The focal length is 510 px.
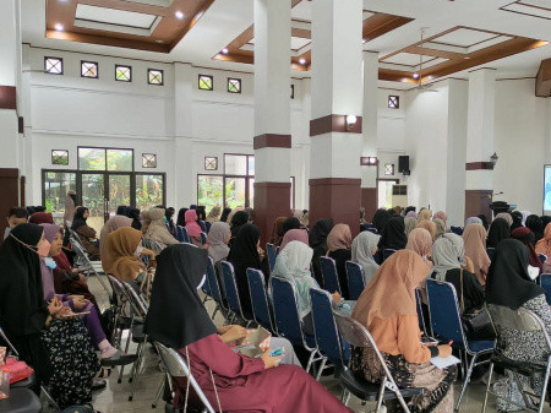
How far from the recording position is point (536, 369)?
3.17m

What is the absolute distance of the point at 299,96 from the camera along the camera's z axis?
679 inches

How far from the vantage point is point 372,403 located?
3.90 meters

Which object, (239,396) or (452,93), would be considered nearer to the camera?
(239,396)

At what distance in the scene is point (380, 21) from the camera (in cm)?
1246

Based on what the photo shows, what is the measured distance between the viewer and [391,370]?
9.72ft

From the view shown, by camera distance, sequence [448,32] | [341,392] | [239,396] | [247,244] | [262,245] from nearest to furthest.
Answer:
1. [239,396]
2. [341,392]
3. [247,244]
4. [262,245]
5. [448,32]

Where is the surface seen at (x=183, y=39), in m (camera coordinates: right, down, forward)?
(-2.35, -4.26, 13.41)

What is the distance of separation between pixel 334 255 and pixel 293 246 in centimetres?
170

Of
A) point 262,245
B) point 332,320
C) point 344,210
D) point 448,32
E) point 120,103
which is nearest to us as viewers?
point 332,320

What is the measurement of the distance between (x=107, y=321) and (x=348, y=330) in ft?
9.28

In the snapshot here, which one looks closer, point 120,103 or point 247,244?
point 247,244

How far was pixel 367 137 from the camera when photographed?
45.8 feet

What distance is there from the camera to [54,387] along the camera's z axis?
3.60 metres

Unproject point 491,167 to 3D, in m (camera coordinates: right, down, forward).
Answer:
(6.24, -1.13, 14.42)

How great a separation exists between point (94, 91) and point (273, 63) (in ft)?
26.0

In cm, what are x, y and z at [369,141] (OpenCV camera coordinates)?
(259, -179, 1401)

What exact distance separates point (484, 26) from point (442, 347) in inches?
431

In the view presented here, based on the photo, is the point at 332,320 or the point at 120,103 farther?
the point at 120,103

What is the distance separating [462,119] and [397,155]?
291cm

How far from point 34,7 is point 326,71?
24.6 ft

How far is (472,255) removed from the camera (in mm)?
5112

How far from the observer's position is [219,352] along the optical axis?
2604 mm
